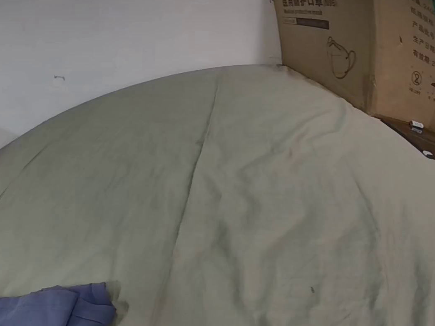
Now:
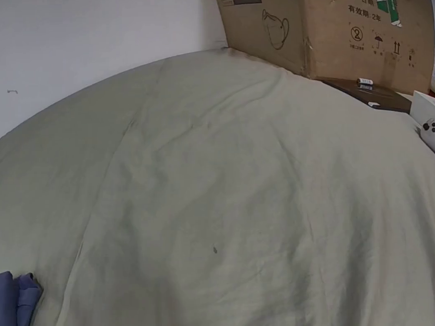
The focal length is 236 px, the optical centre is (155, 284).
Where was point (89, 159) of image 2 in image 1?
[163, 164]
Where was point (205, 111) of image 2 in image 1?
[282, 136]
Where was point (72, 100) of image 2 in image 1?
[124, 95]
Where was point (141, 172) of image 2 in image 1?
[229, 191]
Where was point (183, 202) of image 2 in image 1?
[279, 234]
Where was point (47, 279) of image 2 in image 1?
[128, 291]
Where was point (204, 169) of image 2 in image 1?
[294, 201]
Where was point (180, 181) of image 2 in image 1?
[272, 210]
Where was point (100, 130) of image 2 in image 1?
[168, 134]
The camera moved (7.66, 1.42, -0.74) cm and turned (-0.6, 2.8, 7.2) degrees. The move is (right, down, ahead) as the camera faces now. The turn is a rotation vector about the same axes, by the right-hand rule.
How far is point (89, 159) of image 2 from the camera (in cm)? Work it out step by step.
In image 1: (163, 164)
Lens distortion: too large to triangulate
Depth ≈ 32.6 cm
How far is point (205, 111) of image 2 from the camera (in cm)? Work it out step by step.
In image 1: (282, 136)
Lens distortion: too large to triangulate
Depth ≈ 30.4 cm
